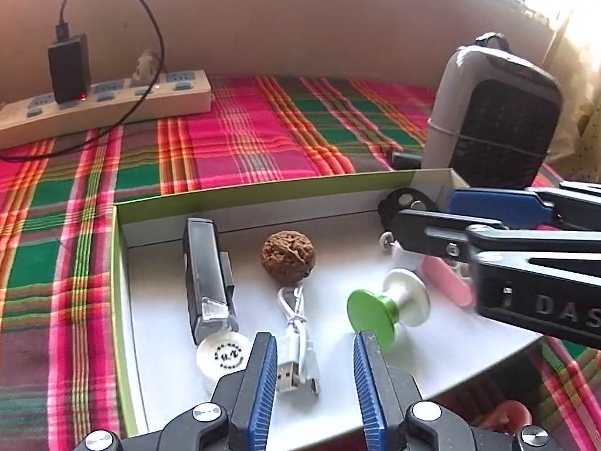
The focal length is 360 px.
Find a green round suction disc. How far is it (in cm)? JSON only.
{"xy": [371, 311], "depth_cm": 17.1}
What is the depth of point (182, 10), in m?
0.35
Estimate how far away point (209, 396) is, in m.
0.15
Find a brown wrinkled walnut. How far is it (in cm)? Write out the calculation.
Location: (286, 250)
Endpoints: (271, 235), (305, 277)
Size in pixels = sqrt((305 - 271)**2 + (277 - 235)**2) = 54 px
Physical size ~ 2.9 cm
Depth = focal length * physical size / size in pixels = 360 * 2.9 / 54 = 19.3 cm
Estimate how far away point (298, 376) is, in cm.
15.5
